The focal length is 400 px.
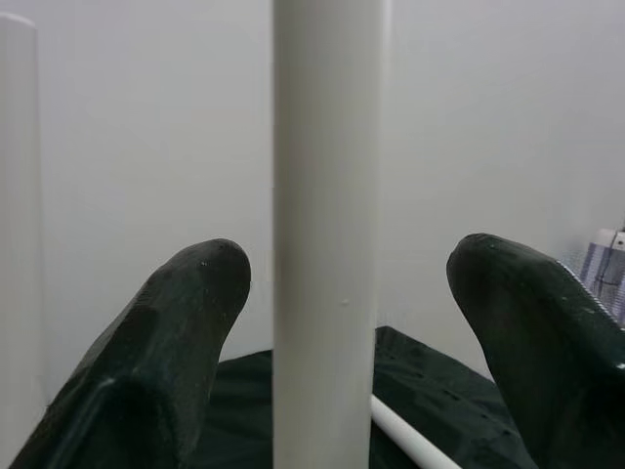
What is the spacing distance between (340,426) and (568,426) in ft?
0.162

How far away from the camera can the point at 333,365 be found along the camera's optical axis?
88 mm

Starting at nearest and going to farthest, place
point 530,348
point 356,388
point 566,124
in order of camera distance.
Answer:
point 530,348
point 356,388
point 566,124

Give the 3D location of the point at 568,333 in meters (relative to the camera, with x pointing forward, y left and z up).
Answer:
(0.060, -0.039, -0.015)

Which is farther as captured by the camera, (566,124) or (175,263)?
(566,124)

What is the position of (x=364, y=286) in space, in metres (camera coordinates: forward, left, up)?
(0.086, -0.011, -0.011)

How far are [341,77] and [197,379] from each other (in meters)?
0.061

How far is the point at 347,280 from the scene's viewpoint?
85 millimetres

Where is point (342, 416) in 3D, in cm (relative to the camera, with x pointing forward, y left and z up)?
(9.3, -0.6, -4.3)

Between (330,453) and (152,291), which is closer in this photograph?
(152,291)

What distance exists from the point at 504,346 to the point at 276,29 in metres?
0.075

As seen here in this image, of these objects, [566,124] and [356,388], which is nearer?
[356,388]

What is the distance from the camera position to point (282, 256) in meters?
0.084

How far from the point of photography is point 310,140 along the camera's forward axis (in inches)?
3.15

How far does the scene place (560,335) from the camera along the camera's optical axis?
0.061 meters

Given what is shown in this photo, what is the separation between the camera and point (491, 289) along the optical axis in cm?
8.1

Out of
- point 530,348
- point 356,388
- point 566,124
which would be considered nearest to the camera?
point 530,348

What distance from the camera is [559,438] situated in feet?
0.205

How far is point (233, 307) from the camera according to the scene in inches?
3.72

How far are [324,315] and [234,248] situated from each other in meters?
0.027

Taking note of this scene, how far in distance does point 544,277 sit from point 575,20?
981 millimetres

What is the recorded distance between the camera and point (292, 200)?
0.083 meters

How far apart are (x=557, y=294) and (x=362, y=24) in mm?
60
